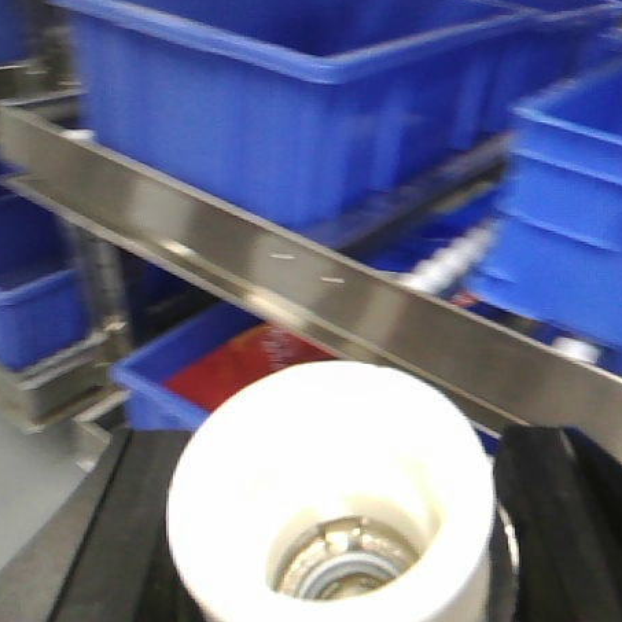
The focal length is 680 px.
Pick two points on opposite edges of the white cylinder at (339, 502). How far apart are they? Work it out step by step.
True size ~ 4.5 cm
Opposite edges: (168, 502), (494, 502)
Size in pixels = 494 - 168 = 326 px
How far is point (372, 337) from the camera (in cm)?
61.5
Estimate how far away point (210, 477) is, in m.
0.101
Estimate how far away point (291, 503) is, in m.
0.112
